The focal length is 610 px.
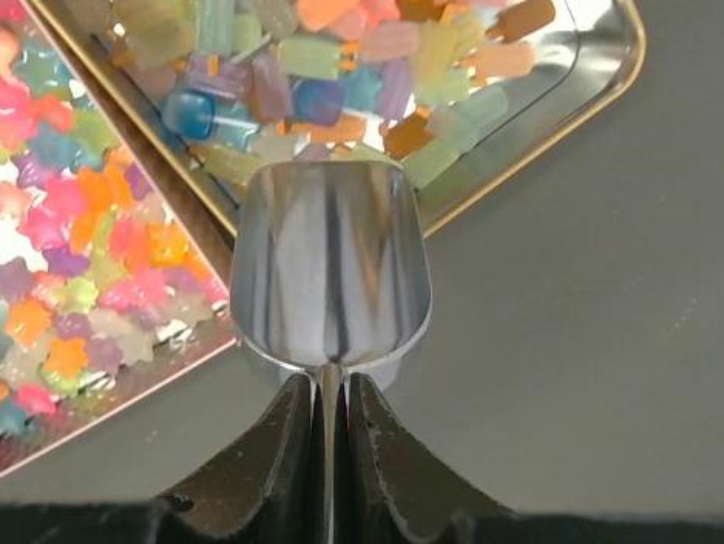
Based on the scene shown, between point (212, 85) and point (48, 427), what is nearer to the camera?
point (212, 85)

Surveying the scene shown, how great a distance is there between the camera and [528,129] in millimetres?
287

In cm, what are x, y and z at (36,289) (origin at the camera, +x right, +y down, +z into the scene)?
(-15.5, 0.9, 28.2)

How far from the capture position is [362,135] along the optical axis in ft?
0.935

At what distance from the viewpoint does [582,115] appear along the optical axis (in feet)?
0.850

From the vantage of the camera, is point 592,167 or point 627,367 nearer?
point 592,167

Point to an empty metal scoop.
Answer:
[332,274]

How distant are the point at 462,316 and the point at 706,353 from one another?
0.175m

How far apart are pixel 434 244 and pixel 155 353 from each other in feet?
0.508

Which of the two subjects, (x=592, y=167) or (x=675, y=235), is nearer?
(x=592, y=167)

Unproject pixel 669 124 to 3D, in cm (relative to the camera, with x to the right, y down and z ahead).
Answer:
(16.3, -7.8, 32.7)

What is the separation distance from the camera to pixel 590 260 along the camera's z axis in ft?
1.143

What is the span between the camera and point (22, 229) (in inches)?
10.68

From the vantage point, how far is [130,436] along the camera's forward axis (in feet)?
1.083

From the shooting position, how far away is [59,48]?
0.212m

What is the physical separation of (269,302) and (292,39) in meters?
0.136

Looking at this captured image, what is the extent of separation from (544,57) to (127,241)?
213 mm

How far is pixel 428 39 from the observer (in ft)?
0.903
